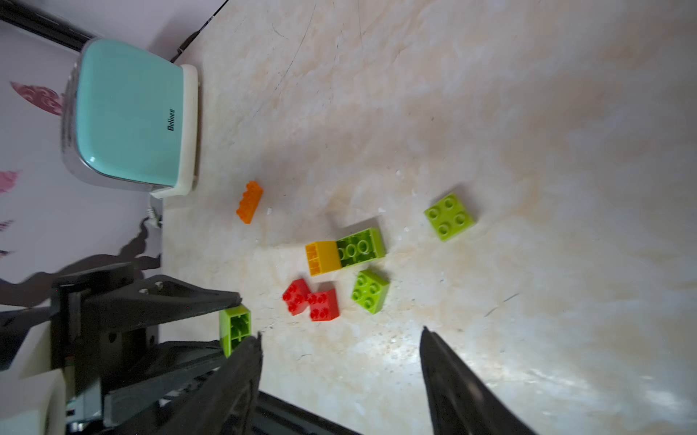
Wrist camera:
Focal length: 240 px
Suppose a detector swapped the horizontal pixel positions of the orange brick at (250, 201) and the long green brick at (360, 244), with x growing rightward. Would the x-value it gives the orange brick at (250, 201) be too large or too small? too large
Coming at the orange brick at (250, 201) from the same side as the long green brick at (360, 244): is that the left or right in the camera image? right
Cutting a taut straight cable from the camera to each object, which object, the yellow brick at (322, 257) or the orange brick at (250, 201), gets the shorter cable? the yellow brick
